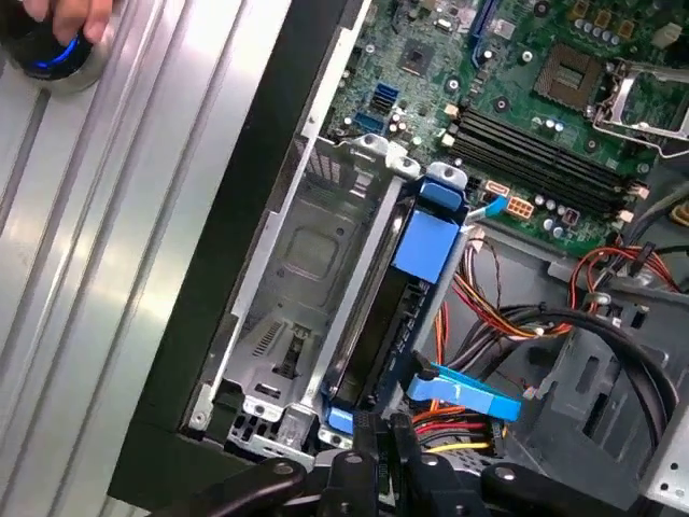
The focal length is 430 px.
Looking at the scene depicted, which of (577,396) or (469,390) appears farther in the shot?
(577,396)

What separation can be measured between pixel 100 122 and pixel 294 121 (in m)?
0.25

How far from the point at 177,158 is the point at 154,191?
32 mm

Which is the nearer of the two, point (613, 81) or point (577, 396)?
point (577, 396)

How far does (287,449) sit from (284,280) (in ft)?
0.59

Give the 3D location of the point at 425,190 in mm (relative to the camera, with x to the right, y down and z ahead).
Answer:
(34, -31, 178)

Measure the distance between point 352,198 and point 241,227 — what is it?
17.8 cm

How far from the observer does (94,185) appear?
0.34m

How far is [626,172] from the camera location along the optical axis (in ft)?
1.08

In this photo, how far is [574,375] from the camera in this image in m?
0.29

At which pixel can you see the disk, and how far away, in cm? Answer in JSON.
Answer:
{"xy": [429, 243], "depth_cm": 18.6}

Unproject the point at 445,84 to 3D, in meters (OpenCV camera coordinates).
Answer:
(0.077, -0.136, 0.322)

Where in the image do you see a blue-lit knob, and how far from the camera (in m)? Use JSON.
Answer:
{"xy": [48, 53], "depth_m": 0.298}

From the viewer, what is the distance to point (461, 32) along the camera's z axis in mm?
321

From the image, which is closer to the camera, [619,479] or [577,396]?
[619,479]

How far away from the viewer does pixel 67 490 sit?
1.183 feet

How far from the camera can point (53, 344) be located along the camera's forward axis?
0.35m

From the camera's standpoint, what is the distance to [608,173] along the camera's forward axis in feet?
1.05

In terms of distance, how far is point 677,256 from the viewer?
344 mm
